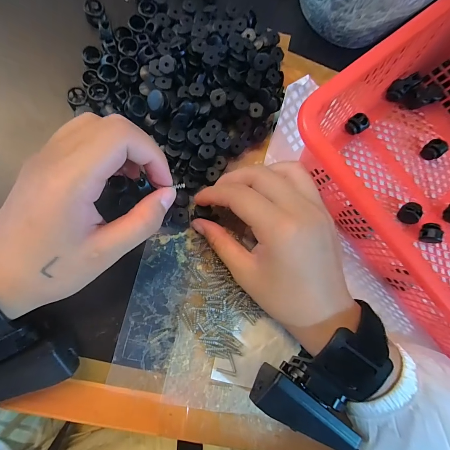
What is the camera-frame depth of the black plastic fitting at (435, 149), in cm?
25.3
